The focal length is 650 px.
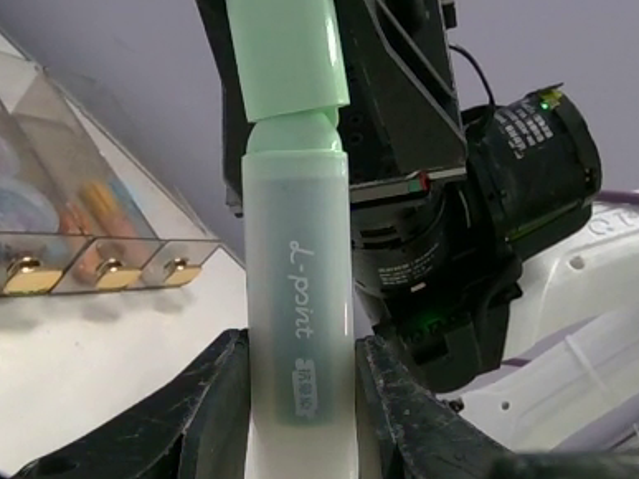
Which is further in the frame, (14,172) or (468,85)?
(468,85)

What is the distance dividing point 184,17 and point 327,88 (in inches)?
25.44

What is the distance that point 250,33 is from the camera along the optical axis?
141 millimetres

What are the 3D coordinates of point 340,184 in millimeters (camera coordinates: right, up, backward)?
(5, 12, -140)

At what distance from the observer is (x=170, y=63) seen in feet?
2.457

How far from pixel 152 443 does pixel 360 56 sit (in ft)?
0.371

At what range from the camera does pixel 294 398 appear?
5.47 inches

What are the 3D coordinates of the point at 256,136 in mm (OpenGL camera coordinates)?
(-14, 22, -143)

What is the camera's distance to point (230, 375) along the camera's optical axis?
11.5 cm

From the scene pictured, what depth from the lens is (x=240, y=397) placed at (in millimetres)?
121

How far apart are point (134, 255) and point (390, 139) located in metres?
0.365

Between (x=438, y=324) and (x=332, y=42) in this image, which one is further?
(x=438, y=324)

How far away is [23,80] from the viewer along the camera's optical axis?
58.9 centimetres

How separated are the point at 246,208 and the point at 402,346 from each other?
0.629ft

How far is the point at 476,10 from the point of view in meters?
0.661

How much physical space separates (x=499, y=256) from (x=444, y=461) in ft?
0.806

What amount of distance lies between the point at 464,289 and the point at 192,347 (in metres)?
0.315

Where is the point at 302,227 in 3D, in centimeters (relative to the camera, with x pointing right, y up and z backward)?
(-0.3, 0.3, -13.8)

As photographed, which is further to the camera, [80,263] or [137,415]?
[80,263]

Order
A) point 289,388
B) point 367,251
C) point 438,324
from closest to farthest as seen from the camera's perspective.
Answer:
point 289,388 < point 367,251 < point 438,324

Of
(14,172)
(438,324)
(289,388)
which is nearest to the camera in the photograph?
(289,388)

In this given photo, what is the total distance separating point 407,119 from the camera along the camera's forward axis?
7.21 inches

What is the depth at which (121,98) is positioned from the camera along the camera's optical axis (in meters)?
0.771
